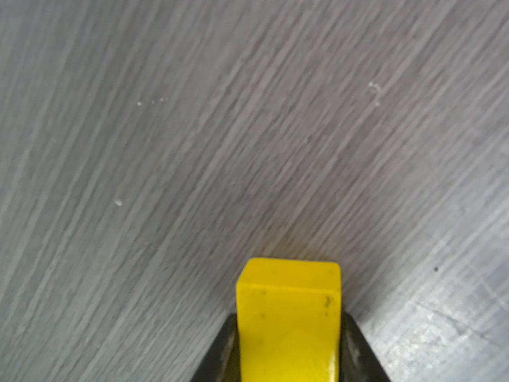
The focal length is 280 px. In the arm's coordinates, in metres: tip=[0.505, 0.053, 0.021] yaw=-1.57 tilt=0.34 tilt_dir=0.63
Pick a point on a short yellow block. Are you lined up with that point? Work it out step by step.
Short yellow block: at (288, 294)
Spot straight below the gripper: (298, 326)
Error right in the image ≈ -0.001 m
Error up in the image ≈ 0.019 m
Image right, in the arm's axes = (cos(yaw), sin(yaw)) = (cos(-1.57), sin(-1.57)) = (0.001, -1.000)
Image up, in the arm's axes = (-sin(yaw), cos(yaw)) = (1.000, 0.001)
Move = error right * image right + error up * image up = -0.001 * (0.001, -1.000) + 0.019 * (1.000, 0.001) = (0.019, 0.001) m
Goal = tip + move = (0.505, 0.053) + (0.019, 0.001) = (0.524, 0.054) m
Length of the move = sqrt(0.019^2 + 0.001^2) = 0.019 m
Lined up (within 0.02 m)? 0.019 < 0.02, so yes
